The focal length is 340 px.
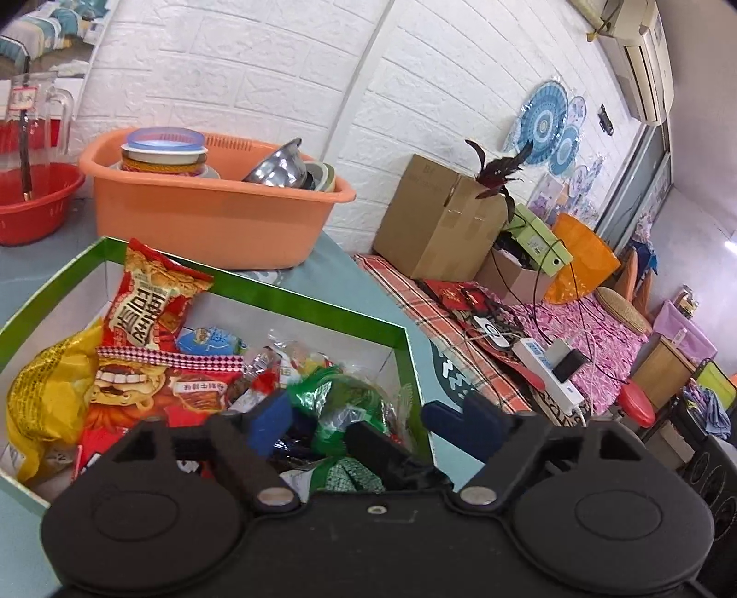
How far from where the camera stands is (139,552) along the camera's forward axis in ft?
0.123

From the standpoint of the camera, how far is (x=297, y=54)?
16.53 inches

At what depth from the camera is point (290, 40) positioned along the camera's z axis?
1.298 feet

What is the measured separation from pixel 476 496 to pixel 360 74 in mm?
636

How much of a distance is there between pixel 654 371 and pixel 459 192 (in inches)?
83.81

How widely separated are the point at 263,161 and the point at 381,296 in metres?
0.233

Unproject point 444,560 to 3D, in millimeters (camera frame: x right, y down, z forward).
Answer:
(11, 40, 45)

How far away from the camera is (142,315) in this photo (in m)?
0.204

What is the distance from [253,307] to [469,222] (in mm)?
571

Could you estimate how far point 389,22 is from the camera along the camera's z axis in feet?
1.448

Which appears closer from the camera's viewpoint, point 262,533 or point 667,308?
point 262,533

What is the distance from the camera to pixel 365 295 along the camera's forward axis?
441 millimetres

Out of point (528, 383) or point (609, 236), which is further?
point (609, 236)

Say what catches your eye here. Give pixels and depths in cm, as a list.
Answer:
- green box [295,295]: 25.7 cm

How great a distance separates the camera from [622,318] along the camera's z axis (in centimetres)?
137.3

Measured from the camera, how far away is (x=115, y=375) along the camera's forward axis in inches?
5.40

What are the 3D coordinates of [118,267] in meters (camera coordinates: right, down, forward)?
(-0.217, -0.040, 0.226)

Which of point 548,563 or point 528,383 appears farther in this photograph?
point 528,383
